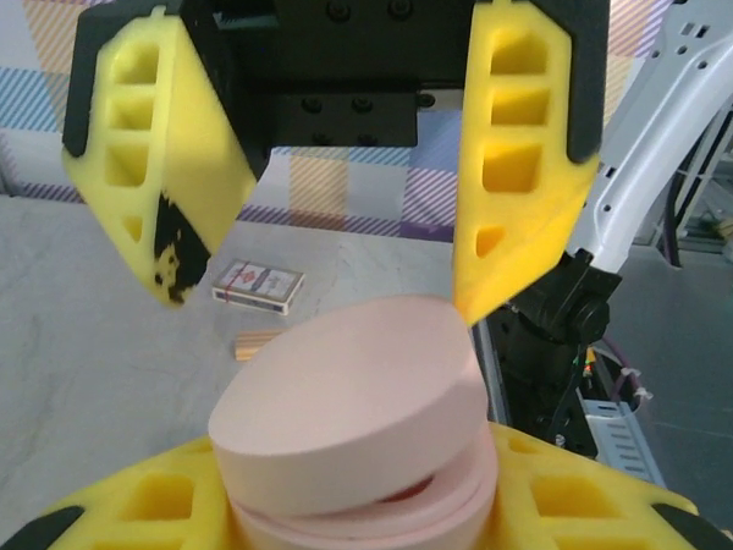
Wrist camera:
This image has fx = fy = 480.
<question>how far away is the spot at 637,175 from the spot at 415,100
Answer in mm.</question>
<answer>272</answer>
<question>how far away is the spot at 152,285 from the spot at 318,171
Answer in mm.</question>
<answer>641</answer>
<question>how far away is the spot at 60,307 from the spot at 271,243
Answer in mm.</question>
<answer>255</answer>
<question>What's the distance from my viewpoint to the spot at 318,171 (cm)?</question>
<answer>71.8</answer>
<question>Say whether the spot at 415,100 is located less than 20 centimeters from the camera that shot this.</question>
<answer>yes</answer>
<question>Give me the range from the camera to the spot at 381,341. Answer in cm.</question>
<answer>7.7</answer>
